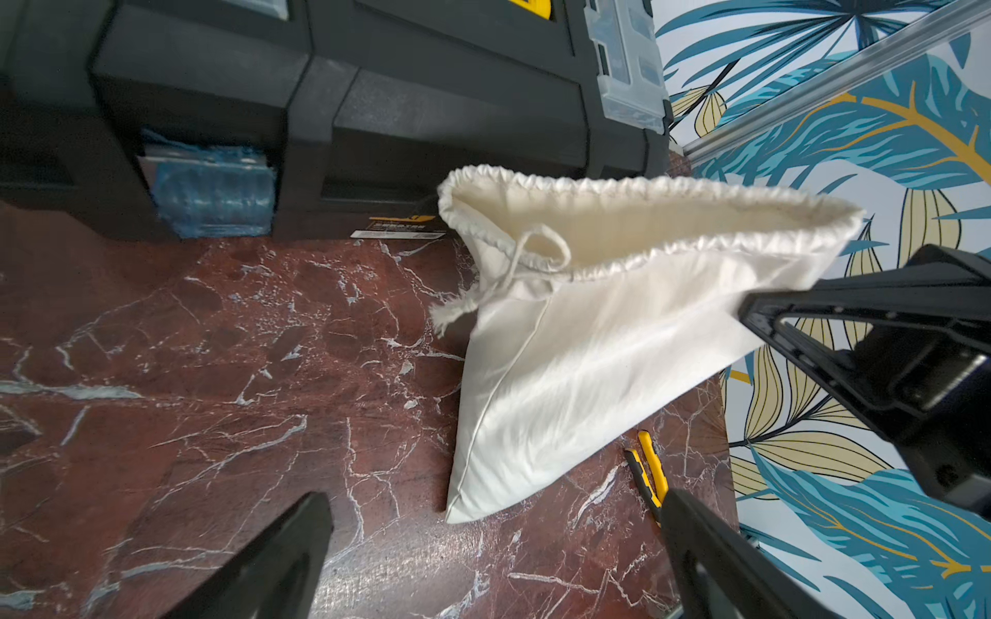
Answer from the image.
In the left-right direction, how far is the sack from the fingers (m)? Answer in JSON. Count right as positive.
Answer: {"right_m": 0.091}
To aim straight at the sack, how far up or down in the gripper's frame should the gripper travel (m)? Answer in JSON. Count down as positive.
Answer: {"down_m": -0.031}
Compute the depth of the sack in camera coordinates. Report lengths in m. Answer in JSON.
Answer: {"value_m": 0.165}
